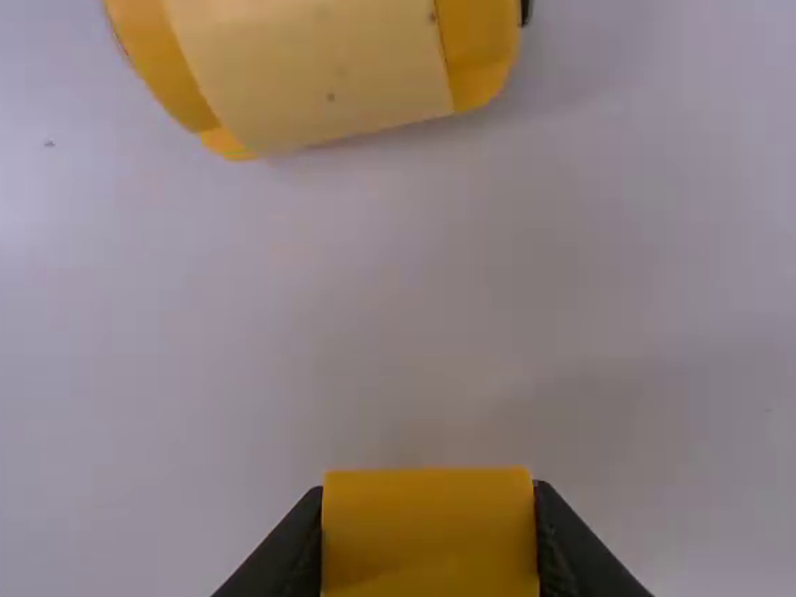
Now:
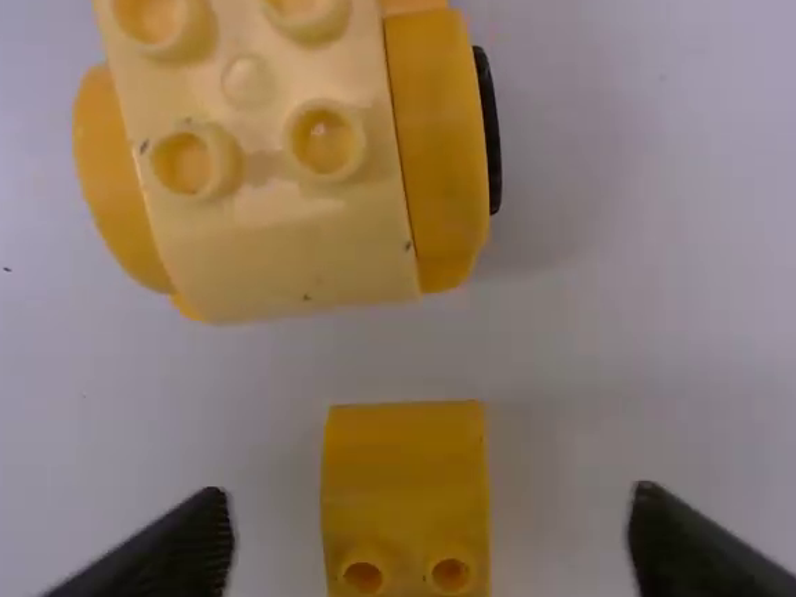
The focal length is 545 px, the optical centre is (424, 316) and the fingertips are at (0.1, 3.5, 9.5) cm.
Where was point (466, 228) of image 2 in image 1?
[493, 17]
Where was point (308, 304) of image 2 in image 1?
[336, 110]
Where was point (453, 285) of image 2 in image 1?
[486, 99]
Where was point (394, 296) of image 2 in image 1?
[421, 96]
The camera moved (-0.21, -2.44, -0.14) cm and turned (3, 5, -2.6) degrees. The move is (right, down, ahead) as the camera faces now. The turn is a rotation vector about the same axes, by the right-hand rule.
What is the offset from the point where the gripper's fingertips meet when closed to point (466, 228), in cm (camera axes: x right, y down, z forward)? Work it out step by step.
Match in image 1: (493, 17)
Lens distortion: small
With the camera's turn undone = (493, 17) rotated by (-3, -5, 2.6) degrees = (456, 58)
Shift in y = 58 - 228 = -170 px
Pixels from centre = 58 - 316 = -258 px
Depth = (focal length * move down - pixels from centre * move ahead) / shift = (545 * (-2.44) - (-258) * (-0.14)) / (-170) = (-1329.8 - 36.12) / (-170) = -1365.92 / (-170) = 8.0 cm
Right of the camera = (x - centre x) * depth / focal length = (466 - 424) * 8.0 / 545 = 0.6 cm
Down from the camera = (y - centre y) * depth / focal length = (228 - 316) * 8.0 / 545 = -1.3 cm
From the fingertips = (right, down, depth) - fingertips = (0.6, -1.3, 8.0) - (0.1, 3.5, 9.5) = (0.5, -4.8, -1.5) cm
Is that point where the fingertips would close? no
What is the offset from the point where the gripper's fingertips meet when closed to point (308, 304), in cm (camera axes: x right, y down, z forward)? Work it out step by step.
Match in image 1: (336, 110)
Lens distortion: small
With the camera's turn undone = (336, 110) rotated by (-3, -5, 2.6) degrees = (297, 134)
Shift in y = 134 - 304 = -170 px
Pixels from centre = 134 - 316 = -182 px
Depth = (focal length * move down - pixels from centre * move ahead) / shift = (545 * (-2.44) - (-182) * (-0.14)) / (-170) = (-1329.8 - 25.48) / (-170) = -1355.28 / (-170) = 8.0 cm
Right of the camera = (x - centre x) * depth / focal length = (308 - 424) * 8.0 / 545 = -1.7 cm
Down from the camera = (y - centre y) * depth / focal length = (304 - 316) * 8.0 / 545 = -0.2 cm
From the fingertips = (right, down, depth) - fingertips = (-1.7, -0.2, 8.0) - (0.1, 3.5, 9.5) = (-1.8, -3.7, -1.5) cm
Is that point where the fingertips would close? no
